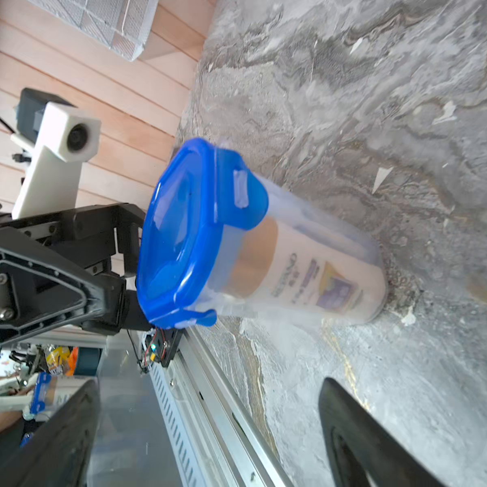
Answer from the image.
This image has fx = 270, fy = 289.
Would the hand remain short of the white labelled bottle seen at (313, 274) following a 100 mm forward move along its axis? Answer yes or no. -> no
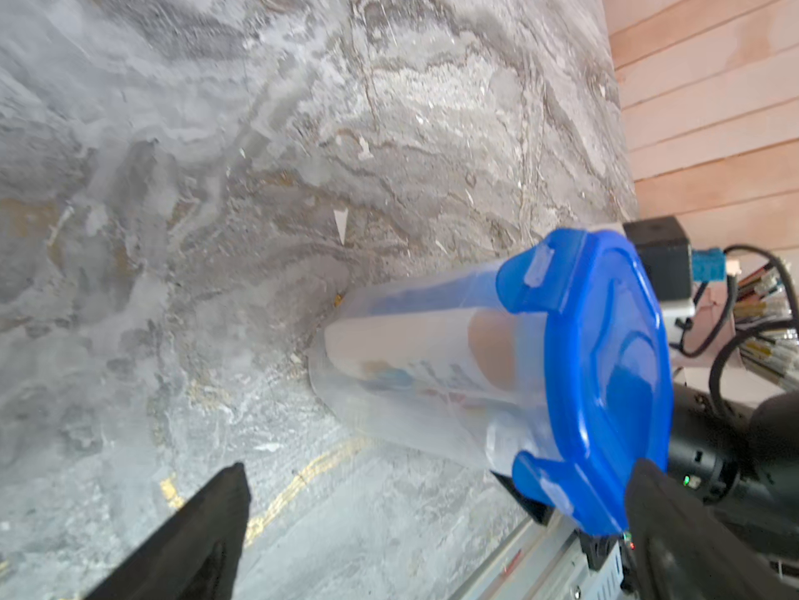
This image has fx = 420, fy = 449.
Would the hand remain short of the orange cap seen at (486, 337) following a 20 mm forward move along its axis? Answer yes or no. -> yes
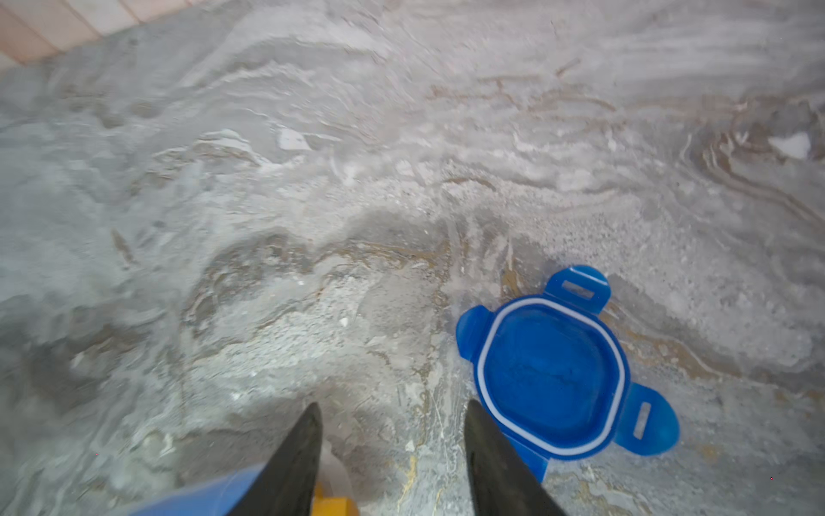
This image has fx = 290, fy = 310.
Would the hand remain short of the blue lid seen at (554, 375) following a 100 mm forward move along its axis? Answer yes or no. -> no
